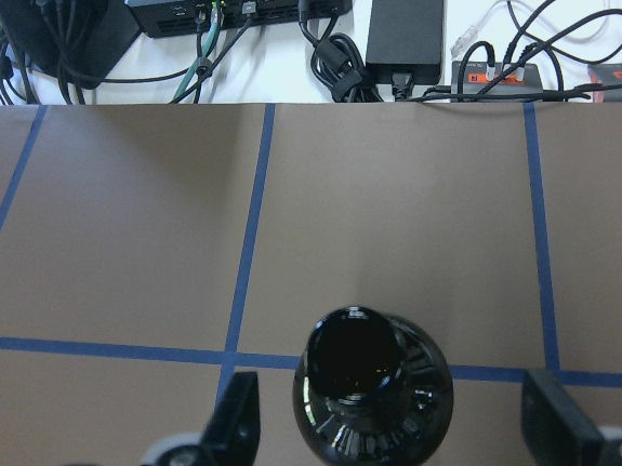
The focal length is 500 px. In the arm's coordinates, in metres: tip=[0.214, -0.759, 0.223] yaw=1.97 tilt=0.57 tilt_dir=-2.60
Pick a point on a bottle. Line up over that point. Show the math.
Bottle: at (373, 395)
Going straight down, the gripper lands at: (387, 387)
Offset right in the picture ≈ -0.002 m
Offset up in the picture ≈ -0.006 m
Picture right, in the arm's axes = (cos(yaw), sin(yaw)) = (cos(1.97), sin(1.97)) = (-0.389, 0.921)
Picture up, in the arm's axes = (-sin(yaw), cos(yaw)) = (-0.921, -0.389)
Move = offset right · picture right + offset up · picture up = -0.002 · (-0.389, 0.921) + (-0.006) · (-0.921, -0.389) = (0.006, 0.000) m
Goal = tip + move = (0.214, -0.759) + (0.006, 0.000) = (0.220, -0.759) m
Distance to move = √(0.006² + 0.000²) = 0.006 m
Lined up already (within 0.02 m)? 0.006 < 0.02, so yes
